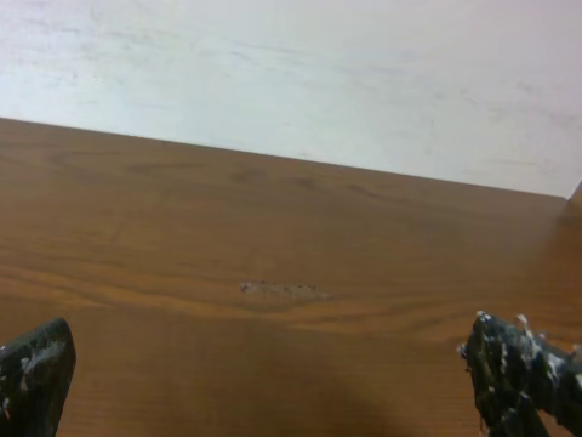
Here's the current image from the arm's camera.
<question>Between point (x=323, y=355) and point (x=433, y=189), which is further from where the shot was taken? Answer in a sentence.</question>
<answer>Point (x=433, y=189) lies farther out.</answer>
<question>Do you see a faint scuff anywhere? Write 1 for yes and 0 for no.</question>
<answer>1</answer>
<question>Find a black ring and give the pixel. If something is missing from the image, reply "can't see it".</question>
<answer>can't see it</answer>
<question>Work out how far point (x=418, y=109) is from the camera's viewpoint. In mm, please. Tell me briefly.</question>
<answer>Estimated at 561 millimetres.</answer>
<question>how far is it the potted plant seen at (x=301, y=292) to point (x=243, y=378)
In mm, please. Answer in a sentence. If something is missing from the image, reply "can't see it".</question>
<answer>can't see it</answer>
